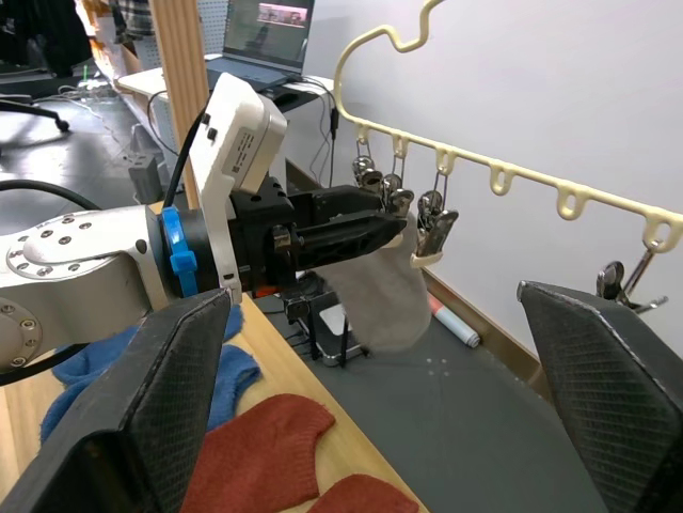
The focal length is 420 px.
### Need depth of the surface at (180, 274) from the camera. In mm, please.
200

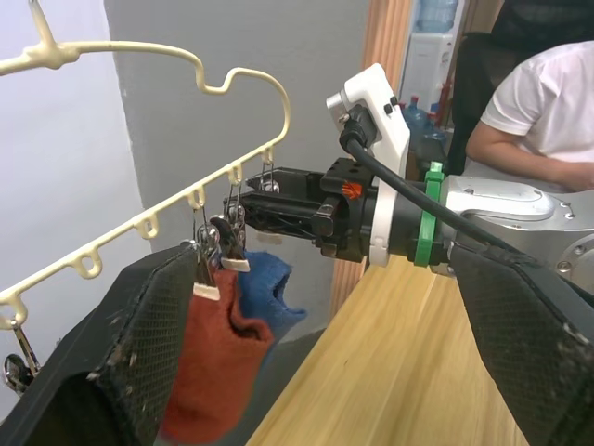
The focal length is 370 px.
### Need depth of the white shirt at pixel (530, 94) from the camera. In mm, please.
882

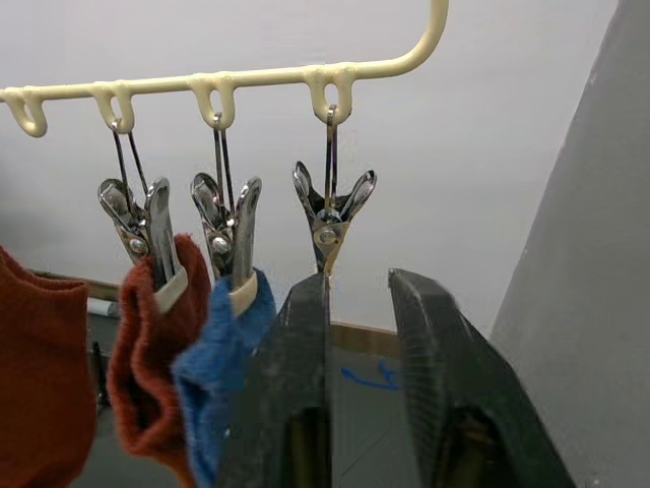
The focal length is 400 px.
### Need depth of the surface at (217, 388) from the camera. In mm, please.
113

